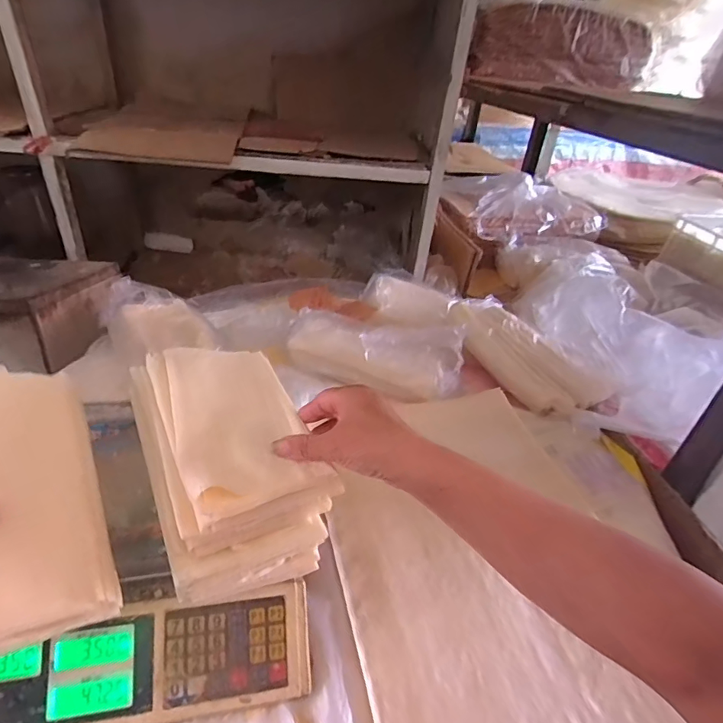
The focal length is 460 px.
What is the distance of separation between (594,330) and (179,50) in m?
1.085

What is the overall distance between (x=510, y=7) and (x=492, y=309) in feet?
2.331

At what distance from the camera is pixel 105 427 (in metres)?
0.527

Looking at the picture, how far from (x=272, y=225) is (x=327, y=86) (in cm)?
38.5

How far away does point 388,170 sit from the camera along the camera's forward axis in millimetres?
871

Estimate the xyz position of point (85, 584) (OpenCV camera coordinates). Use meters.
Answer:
(-0.199, 0.161, 0.325)

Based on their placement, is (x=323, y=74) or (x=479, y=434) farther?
(x=323, y=74)

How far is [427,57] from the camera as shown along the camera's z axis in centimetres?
107.0

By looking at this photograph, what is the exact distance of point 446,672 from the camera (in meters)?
0.444

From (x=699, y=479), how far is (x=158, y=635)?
2.419 feet

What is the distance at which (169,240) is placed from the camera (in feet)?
4.246

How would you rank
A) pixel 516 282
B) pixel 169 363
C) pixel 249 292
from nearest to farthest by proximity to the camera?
pixel 169 363 → pixel 249 292 → pixel 516 282

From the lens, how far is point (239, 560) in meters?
0.354

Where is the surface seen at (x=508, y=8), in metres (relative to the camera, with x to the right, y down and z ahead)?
(0.323, -0.778, 1.042)

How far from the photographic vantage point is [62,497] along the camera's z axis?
0.363 meters

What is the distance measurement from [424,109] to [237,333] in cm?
69.6

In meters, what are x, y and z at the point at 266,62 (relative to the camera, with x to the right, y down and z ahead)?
(-0.227, -0.708, 1.092)

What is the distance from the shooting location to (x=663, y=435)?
71.0cm

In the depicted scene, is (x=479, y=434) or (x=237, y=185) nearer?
(x=479, y=434)

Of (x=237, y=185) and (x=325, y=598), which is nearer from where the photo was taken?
(x=325, y=598)

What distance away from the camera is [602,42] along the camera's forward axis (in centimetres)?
108.6

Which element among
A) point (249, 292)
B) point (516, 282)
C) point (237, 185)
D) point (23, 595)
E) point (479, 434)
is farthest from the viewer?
point (237, 185)

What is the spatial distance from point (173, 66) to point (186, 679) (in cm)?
122.4
